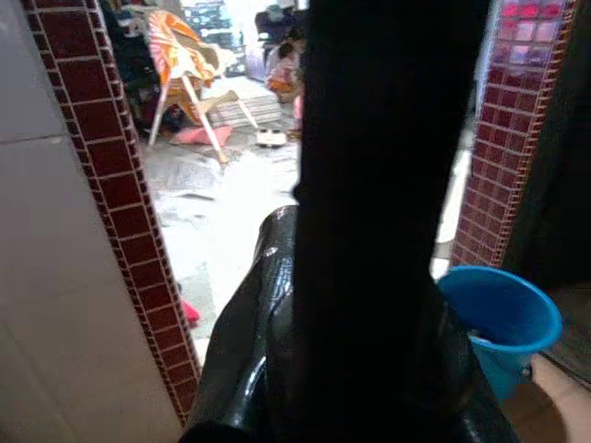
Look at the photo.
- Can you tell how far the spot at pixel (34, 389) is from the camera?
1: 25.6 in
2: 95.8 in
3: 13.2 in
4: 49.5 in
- 1
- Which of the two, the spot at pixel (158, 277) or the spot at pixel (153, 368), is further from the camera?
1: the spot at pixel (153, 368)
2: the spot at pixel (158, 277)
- 1
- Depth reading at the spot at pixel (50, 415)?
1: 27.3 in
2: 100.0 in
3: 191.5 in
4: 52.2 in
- 1
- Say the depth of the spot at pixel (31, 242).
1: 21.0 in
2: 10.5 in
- 1
